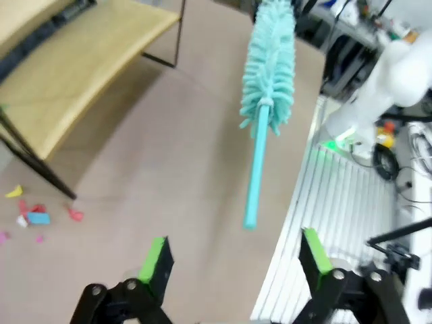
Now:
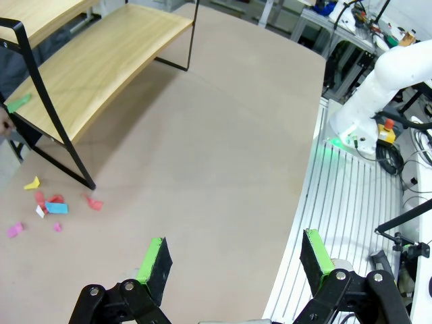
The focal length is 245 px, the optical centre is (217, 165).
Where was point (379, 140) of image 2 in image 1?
[375, 143]
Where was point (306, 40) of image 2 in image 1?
[306, 32]
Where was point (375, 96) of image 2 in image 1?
[375, 101]
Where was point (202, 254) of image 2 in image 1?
[184, 269]
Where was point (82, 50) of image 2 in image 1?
[60, 53]
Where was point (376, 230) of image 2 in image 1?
[367, 241]
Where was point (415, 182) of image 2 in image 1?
[409, 186]
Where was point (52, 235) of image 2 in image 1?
[35, 246]
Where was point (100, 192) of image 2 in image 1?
[81, 202]
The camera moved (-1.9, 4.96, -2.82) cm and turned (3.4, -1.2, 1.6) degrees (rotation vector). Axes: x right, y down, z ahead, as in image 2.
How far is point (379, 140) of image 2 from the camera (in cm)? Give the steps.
Match in image 1: (375, 143)
Lens distortion: too large to triangulate
Estimated depth ≈ 84.9 cm
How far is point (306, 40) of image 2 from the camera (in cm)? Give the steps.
Match in image 1: (306, 32)
Lens distortion: too large to triangulate
Estimated depth ≈ 233.1 cm
